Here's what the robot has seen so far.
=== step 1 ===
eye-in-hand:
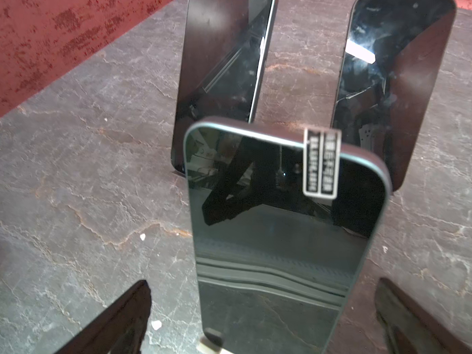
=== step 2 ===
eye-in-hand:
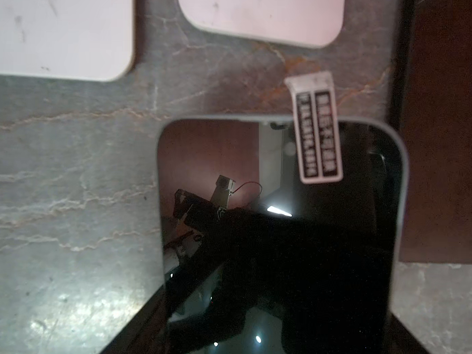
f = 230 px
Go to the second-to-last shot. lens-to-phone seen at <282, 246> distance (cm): 9.0
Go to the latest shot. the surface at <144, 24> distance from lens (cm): 9.1
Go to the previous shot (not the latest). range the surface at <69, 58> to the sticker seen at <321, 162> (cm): 57.9
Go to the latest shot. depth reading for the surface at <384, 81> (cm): 10.0
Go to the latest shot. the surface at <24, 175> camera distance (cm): 9.5
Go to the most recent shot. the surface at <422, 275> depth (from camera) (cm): 11.2
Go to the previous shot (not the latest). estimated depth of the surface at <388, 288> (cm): 8.1
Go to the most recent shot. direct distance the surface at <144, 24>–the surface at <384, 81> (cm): 10.7
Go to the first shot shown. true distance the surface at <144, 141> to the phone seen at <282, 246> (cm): 27.8
